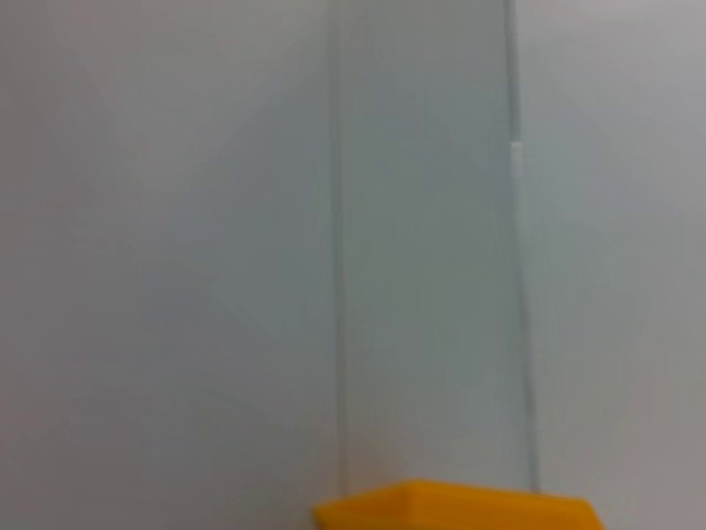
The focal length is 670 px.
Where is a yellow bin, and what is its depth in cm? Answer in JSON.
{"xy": [463, 509], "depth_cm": 61.6}
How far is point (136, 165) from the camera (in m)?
0.474
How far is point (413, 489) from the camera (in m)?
0.657
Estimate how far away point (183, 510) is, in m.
0.476
